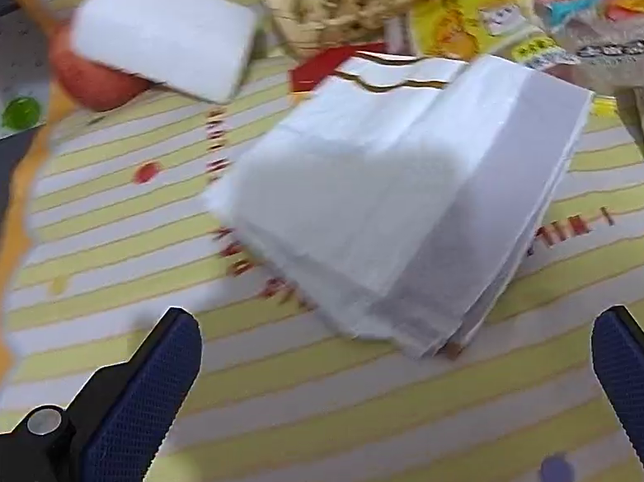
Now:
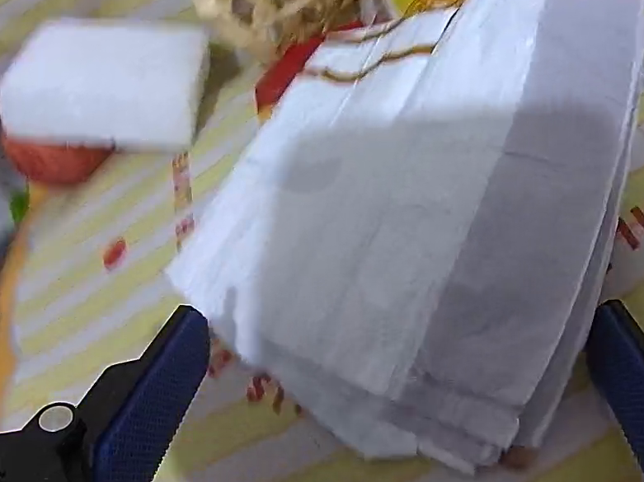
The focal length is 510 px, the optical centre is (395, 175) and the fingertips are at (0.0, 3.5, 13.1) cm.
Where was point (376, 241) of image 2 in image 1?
[383, 202]
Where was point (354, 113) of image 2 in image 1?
[377, 115]
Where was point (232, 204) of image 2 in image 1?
[267, 157]
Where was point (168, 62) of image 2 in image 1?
[225, 31]
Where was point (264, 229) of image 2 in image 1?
[296, 179]
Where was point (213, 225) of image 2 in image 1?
[247, 169]
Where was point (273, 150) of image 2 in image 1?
[307, 124]
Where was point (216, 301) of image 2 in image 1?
[245, 225]
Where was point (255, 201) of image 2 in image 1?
[289, 158]
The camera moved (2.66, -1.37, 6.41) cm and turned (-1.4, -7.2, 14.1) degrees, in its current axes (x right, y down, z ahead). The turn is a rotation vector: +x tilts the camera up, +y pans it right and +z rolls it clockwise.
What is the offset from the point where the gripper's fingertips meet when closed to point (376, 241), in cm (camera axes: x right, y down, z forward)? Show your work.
Same point in image 1: (383, 202)
Lens distortion: small
Without the rotation = (383, 202) rotated by (1.4, 7.2, -14.1) degrees = (452, 184)
Disparity in x = 452 - 376 = 76 px
Pixels from centre = 452 - 395 = 57 px
Depth = (focal length * move right - pixels from centre * move ahead) / disparity = (510 * 2.66 - 57 * 6.41) / 76 = (1356.6 - 365.37) / 76 = 991.23 / 76 = 13.0 cm
Right of the camera = (x - centre x) * depth / focal length = (376 - 395) * 13.0 / 510 = -0.5 cm
Down from the camera = (y - centre y) * depth / focal length = (241 - 175) * 13.0 / 510 = 1.7 cm
From the fingertips = (right, down, depth) - fingertips = (-0.5, 1.7, 13.0) - (0.0, 3.5, 13.1) = (-0.5, -1.8, -0.1) cm
Between the fingers? maybe
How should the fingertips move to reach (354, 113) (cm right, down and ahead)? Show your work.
Same point in image 1: (377, 115)
Lens distortion: small
Without the rotation = (377, 115) rotated by (1.4, 7.2, -14.1) degrees = (425, 101)
Disparity in x = 425 - 354 = 71 px
Pixels from centre = 425 - 395 = 30 px
Depth = (focal length * move right - pixels from centre * move ahead) / disparity = (510 * 2.66 - 30 * 6.41) / 71 = (1356.6 - 192.3) / 71 = 1164.3 / 71 = 16.4 cm
Right of the camera = (x - centre x) * depth / focal length = (354 - 395) * 16.4 / 510 = -1.3 cm
Down from the camera = (y - centre y) * depth / focal length = (113 - 175) * 16.4 / 510 = -2.0 cm
From the fingertips = (right, down, depth) - fingertips = (-1.3, -2.0, 16.4) - (0.0, 3.5, 13.1) = (-1.3, -5.5, 3.3) cm
Between the fingers? no
